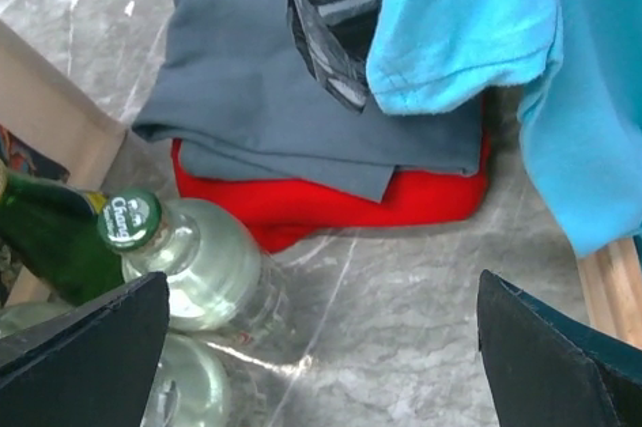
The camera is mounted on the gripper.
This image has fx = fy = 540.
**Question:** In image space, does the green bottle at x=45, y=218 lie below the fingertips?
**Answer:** No.

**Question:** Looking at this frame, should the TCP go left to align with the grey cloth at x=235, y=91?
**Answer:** yes

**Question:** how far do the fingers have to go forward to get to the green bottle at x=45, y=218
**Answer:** Approx. 8cm.

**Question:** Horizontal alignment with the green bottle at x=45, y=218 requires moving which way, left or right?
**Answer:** Easy: left.

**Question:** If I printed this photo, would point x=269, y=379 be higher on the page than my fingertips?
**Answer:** No.

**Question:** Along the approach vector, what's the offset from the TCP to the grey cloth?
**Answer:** Around 23cm to go.

